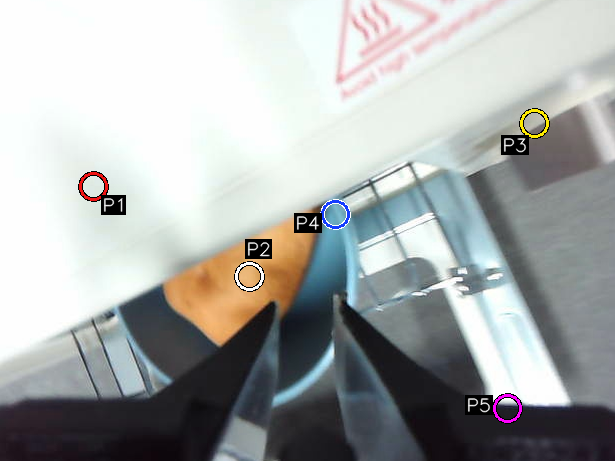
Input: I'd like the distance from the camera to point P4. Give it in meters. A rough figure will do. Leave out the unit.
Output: 0.17
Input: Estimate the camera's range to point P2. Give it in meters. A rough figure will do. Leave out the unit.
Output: 0.18
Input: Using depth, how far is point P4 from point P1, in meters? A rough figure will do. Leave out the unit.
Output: 0.09
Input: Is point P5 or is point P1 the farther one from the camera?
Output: point P1
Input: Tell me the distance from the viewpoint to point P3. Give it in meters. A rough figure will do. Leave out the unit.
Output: 0.11
